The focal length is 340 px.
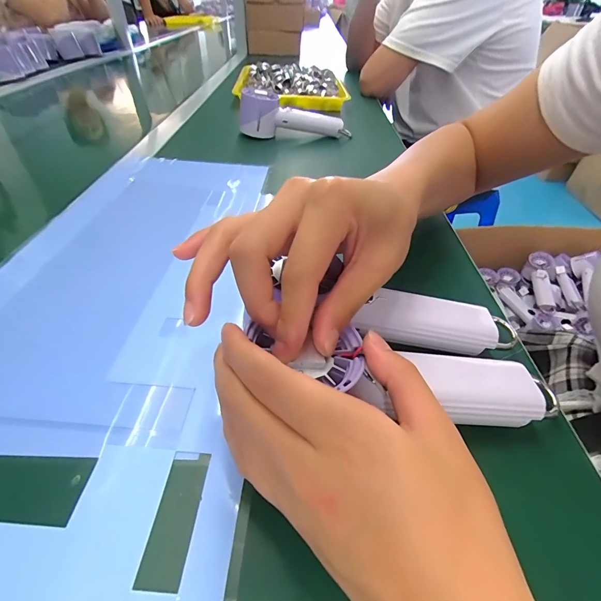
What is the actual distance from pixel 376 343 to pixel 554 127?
0.767 feet

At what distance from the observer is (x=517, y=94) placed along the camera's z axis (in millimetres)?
308

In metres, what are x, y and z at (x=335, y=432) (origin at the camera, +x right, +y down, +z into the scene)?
(0.013, 0.048, 0.123)

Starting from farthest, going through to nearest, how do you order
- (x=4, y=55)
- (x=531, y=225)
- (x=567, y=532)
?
(x=531, y=225), (x=4, y=55), (x=567, y=532)

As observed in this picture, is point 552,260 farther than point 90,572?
Yes

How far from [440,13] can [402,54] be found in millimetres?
99

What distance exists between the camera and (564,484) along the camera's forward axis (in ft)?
0.61

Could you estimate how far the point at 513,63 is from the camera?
2.718 ft

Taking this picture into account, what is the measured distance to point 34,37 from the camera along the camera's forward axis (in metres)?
0.93

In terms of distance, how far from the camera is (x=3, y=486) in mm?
175

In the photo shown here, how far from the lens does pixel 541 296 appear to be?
3.068 feet

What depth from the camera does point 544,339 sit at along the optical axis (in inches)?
14.60

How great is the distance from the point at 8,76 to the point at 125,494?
1057mm

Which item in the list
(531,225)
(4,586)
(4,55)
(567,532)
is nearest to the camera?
(4,586)

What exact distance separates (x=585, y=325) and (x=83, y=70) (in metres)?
1.63

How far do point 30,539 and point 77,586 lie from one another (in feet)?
0.11

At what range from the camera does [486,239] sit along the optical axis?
1.00 m

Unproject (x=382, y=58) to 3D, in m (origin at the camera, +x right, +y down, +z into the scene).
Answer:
(0.194, -0.572, 0.807)

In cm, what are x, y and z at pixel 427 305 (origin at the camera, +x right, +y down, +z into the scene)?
(9.0, 0.3, 24.2)

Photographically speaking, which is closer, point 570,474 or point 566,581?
point 566,581

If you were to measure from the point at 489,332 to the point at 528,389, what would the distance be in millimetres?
48

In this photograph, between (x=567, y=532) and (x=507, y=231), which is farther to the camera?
(x=507, y=231)

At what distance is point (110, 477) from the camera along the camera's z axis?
180 millimetres
